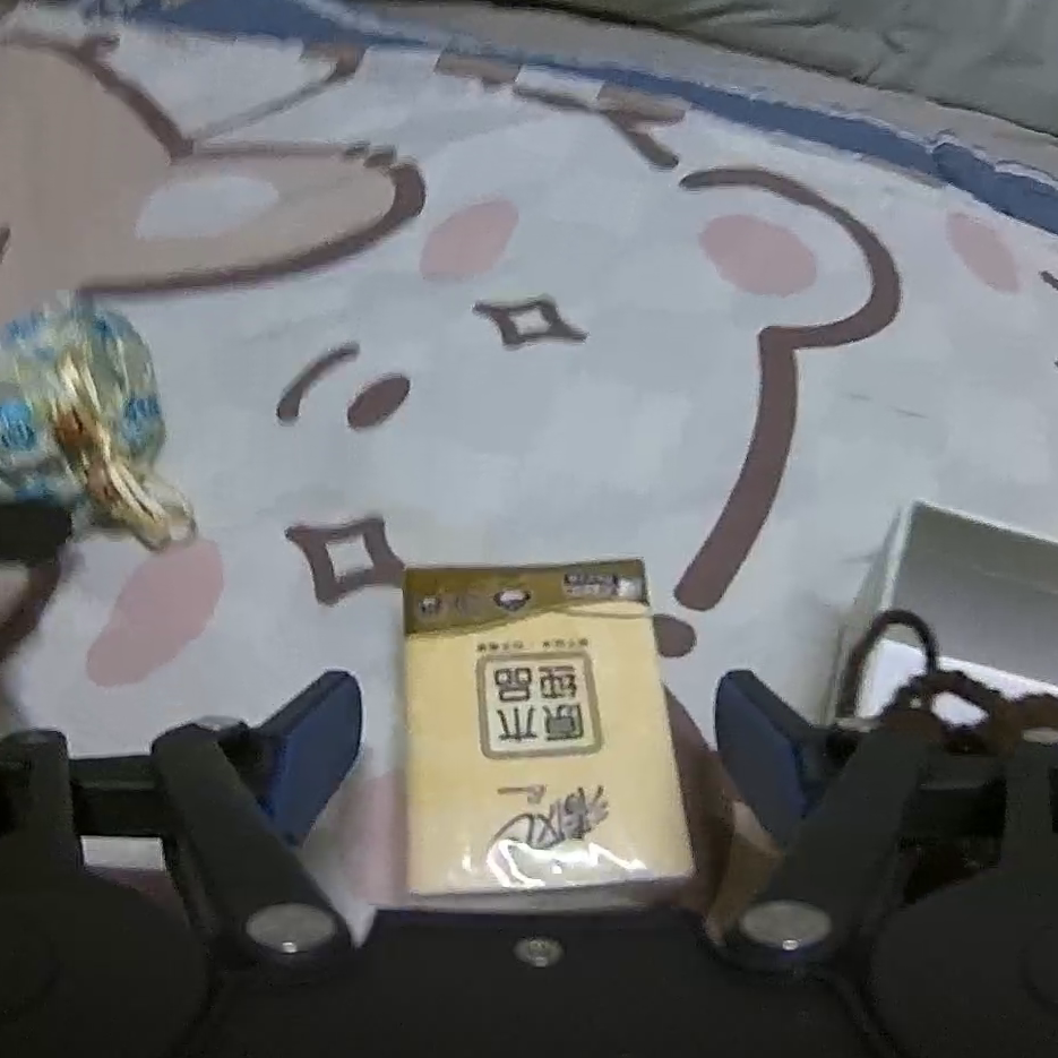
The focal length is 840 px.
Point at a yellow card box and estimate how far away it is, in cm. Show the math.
Pixel: (542, 767)
Opposite edges: (407, 733), (669, 723)
Span in the image = √((669 − 407)² + (733 − 723)²) = 262 px
Physical span ≈ 5.1 cm
Distance = focal length × physical span / span in the image = 840 × 5.1 / 262 = 16.4 cm
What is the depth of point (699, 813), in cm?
17.0
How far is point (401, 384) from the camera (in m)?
0.25
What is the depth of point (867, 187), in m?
0.33
